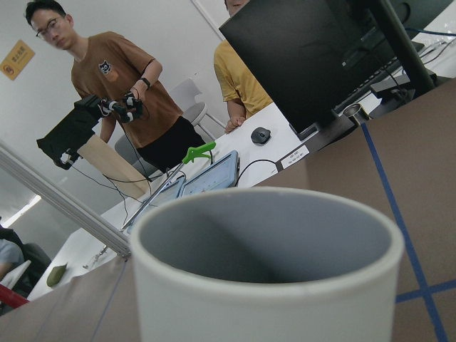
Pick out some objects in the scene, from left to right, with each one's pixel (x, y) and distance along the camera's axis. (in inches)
- dark green pouch: [57, 273]; 67.3 in
- white chair: [184, 95]; 100.3 in
- green reacher grabber: [193, 153]; 56.3 in
- black computer mouse: [260, 135]; 48.7 in
- black computer monitor: [308, 55]; 28.8 in
- small metal cup: [355, 112]; 34.3 in

